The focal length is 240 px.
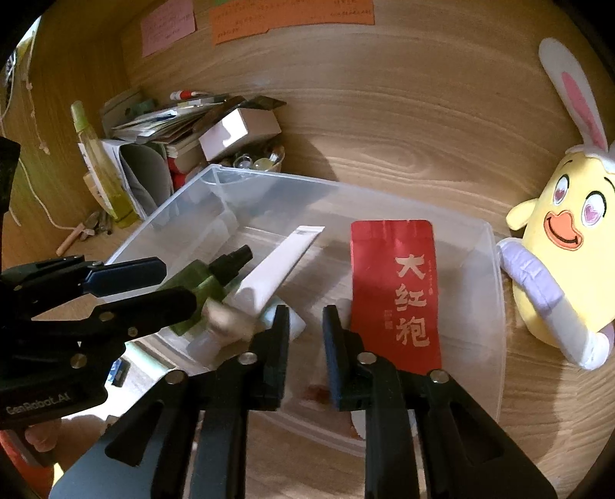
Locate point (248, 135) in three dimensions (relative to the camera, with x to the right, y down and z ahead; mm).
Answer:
(-58, -126, 223)

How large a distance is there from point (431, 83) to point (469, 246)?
0.522ft

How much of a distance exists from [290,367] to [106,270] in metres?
0.140

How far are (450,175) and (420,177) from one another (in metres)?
0.037

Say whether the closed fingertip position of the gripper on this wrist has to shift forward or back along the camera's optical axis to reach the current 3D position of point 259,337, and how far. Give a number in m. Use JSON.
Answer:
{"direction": "back", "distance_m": 0.034}

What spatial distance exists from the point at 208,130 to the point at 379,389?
28.7 centimetres

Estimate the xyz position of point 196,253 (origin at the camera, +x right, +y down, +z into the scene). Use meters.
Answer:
(-0.107, -0.001, 0.224)

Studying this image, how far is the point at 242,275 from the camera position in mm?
213

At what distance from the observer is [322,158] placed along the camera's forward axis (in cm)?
28.2

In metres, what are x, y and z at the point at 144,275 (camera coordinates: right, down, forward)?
(-0.101, 0.013, 0.126)

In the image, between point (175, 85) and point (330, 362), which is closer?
point (330, 362)

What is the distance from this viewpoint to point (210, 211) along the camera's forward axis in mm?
230

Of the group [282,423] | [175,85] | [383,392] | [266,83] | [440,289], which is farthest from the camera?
[175,85]

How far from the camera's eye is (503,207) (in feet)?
0.659

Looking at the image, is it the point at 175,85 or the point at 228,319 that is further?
the point at 175,85

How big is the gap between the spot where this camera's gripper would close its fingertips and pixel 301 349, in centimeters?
5.1

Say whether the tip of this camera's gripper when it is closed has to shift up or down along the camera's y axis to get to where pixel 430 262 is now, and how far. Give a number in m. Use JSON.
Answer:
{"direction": "up", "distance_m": 0.032}

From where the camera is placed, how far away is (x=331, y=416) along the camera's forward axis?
13.1 centimetres

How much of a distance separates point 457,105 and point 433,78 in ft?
0.115

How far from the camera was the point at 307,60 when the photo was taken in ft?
0.639

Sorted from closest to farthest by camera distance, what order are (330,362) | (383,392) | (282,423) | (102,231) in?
(383,392) → (330,362) → (282,423) → (102,231)

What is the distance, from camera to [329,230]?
0.215 metres

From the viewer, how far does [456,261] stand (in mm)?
178

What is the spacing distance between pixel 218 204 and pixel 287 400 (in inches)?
7.85

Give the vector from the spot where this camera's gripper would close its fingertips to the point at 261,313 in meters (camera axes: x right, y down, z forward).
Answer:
(-0.031, 0.005, 0.035)

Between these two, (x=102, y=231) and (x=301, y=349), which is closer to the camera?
(x=301, y=349)

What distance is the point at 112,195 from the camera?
0.855ft
